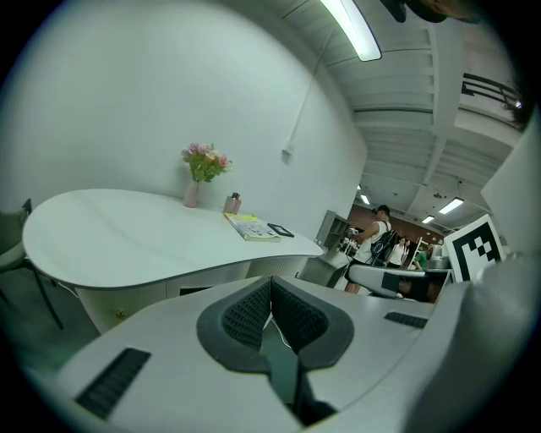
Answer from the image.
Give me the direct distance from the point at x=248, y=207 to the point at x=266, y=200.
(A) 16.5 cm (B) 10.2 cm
A

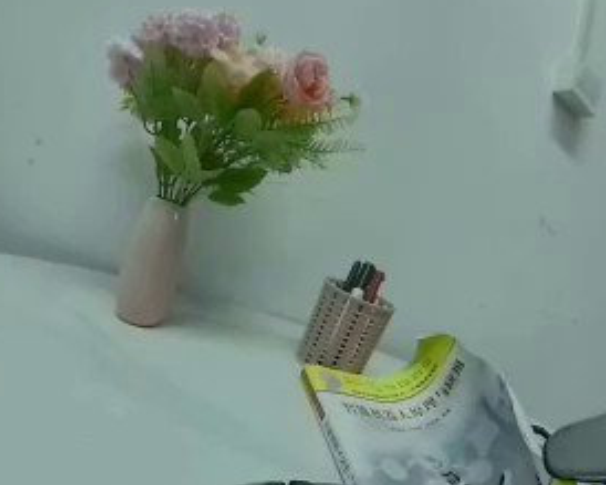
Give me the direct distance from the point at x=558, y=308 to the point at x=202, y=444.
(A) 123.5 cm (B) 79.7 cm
B

